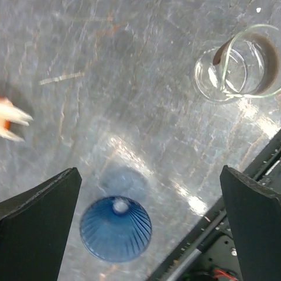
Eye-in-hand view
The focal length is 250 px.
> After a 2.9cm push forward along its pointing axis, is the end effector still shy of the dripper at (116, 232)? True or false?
True.
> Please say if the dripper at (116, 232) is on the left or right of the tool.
Left.
